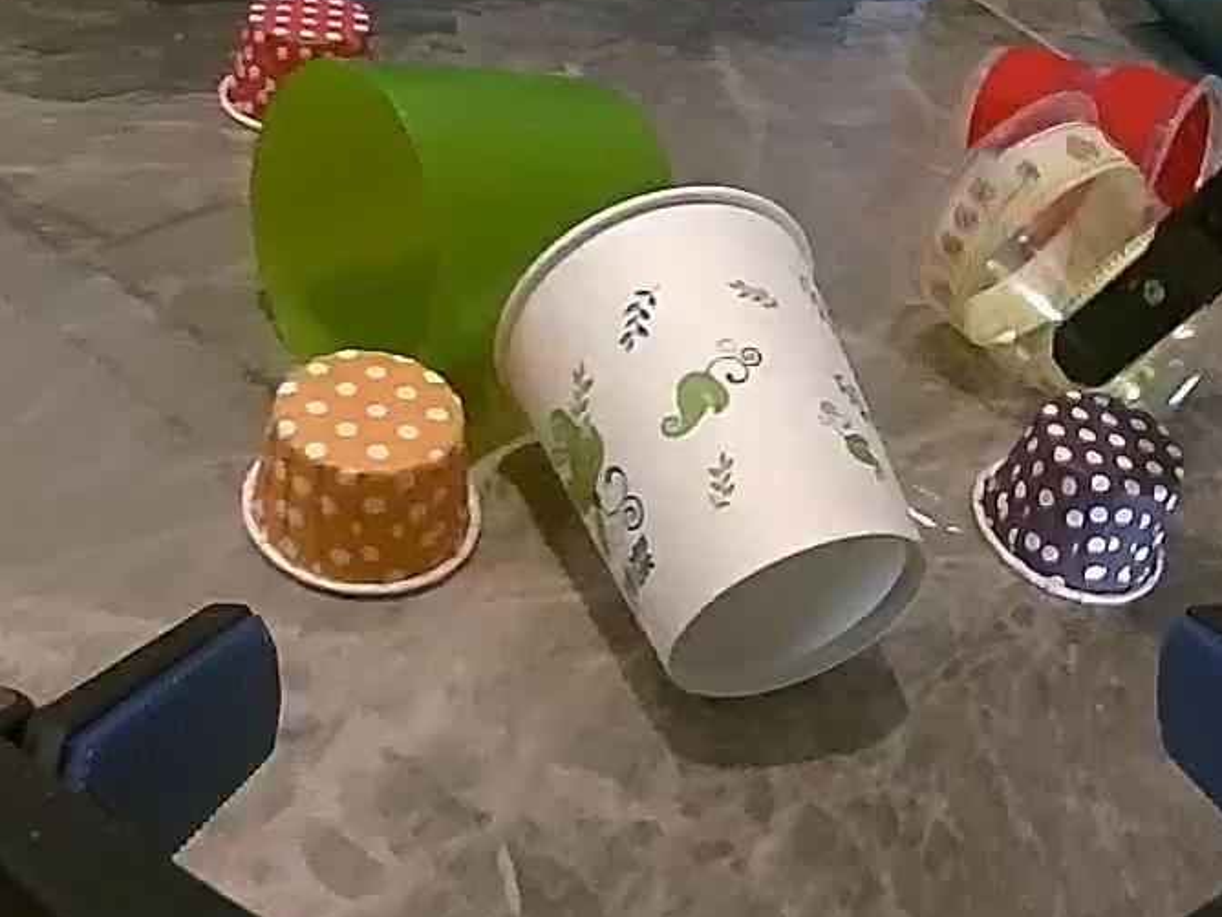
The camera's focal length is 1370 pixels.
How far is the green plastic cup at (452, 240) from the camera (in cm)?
29.5
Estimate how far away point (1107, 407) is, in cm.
31.9
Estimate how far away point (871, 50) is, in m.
0.550
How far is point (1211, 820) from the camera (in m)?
0.260
